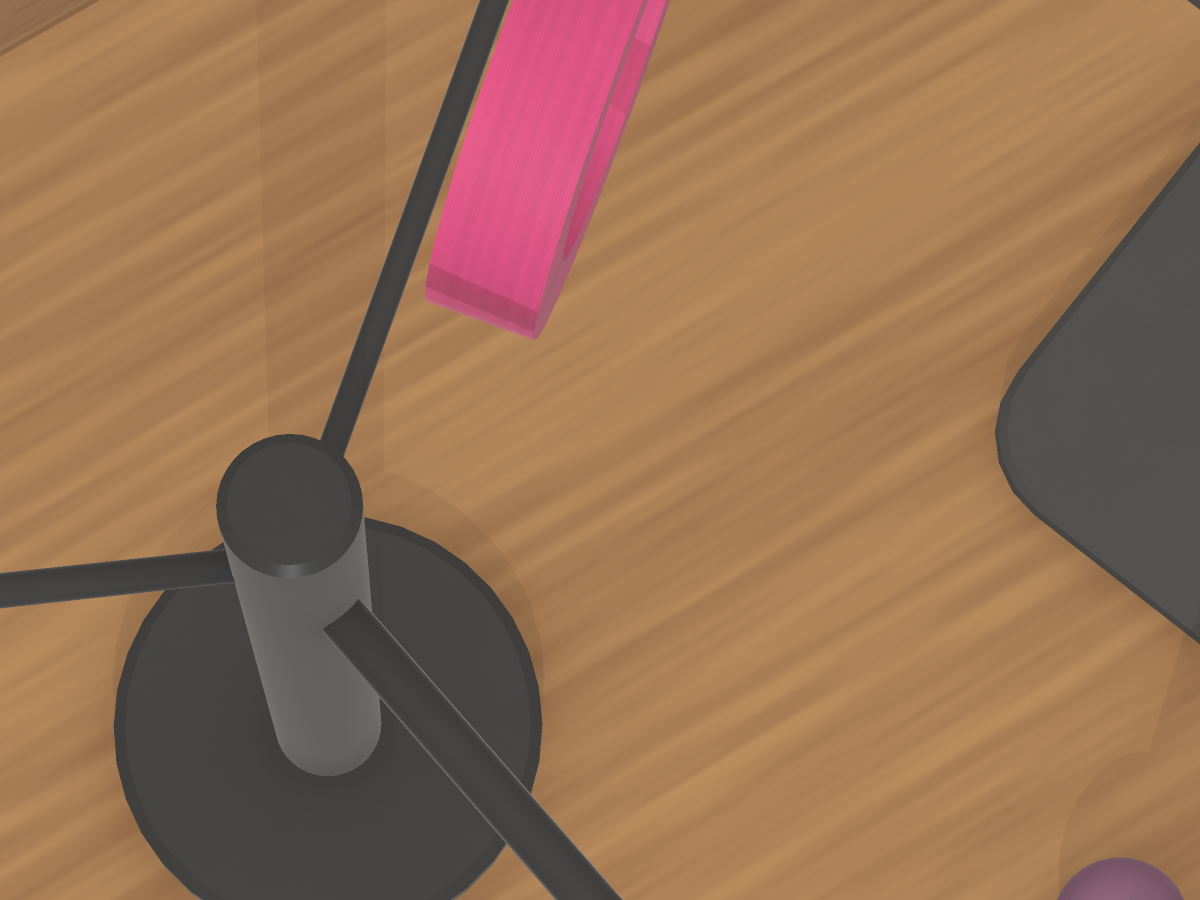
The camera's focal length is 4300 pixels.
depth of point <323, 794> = 1043 mm
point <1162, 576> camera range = 1066 mm
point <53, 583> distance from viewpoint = 788 mm
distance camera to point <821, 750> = 1064 mm
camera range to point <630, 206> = 1089 mm
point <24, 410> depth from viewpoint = 1073 mm
